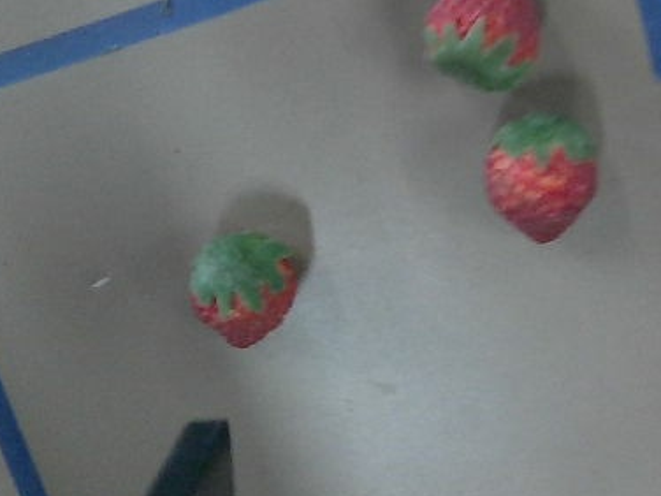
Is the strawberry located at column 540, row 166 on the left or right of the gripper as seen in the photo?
In this image, the strawberry located at column 540, row 166 sits on the gripper's right.
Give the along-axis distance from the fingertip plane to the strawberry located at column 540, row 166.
In the gripper's forward direction, the gap from the tips to the strawberry located at column 540, row 166 measures 6.2 cm.
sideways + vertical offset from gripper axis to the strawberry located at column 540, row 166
To line the gripper up with the strawberry located at column 540, row 166 in its own frame, it should move 2.1 cm right and 4.5 cm up.
